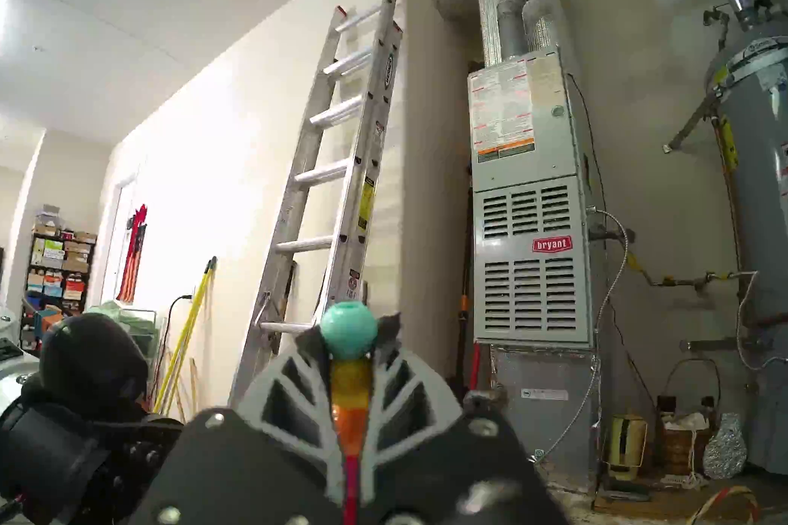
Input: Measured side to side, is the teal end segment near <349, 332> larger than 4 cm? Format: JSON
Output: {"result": false}
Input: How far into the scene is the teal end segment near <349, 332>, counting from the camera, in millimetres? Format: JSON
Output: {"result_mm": 96}
